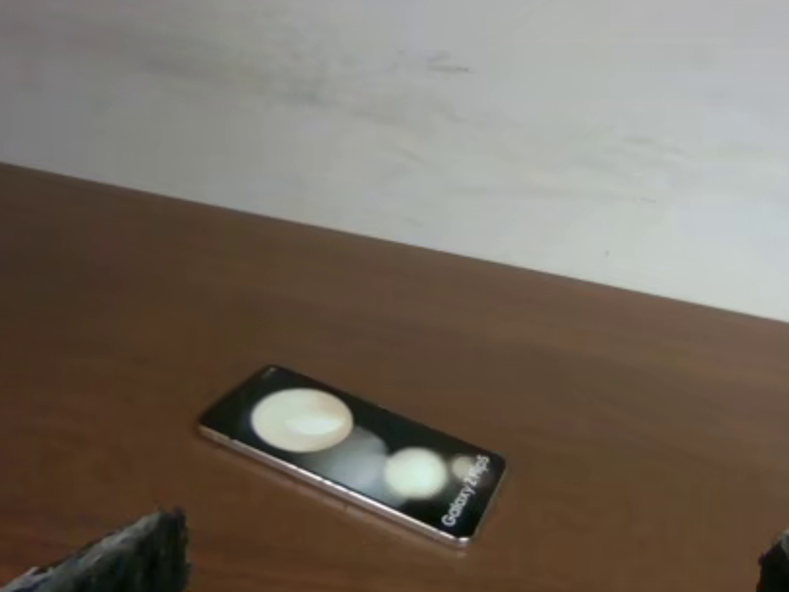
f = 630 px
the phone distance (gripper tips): 10.5 inches.
